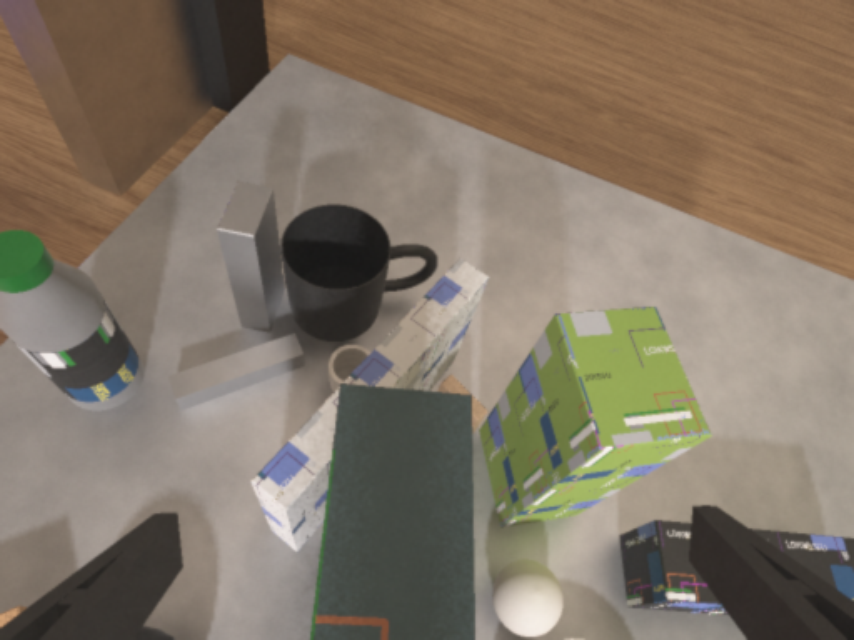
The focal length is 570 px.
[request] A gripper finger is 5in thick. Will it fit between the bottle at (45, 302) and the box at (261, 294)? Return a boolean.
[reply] false
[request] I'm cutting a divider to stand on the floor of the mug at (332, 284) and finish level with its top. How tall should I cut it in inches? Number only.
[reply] 3
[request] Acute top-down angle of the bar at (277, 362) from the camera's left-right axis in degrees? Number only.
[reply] 27
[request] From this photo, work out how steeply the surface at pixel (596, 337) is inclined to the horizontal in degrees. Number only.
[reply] 0
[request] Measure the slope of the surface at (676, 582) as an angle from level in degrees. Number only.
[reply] 0
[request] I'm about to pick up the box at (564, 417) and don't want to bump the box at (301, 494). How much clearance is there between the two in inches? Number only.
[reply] 2
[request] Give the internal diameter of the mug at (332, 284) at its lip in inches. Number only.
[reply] 3
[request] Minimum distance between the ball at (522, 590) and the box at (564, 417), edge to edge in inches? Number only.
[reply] 1
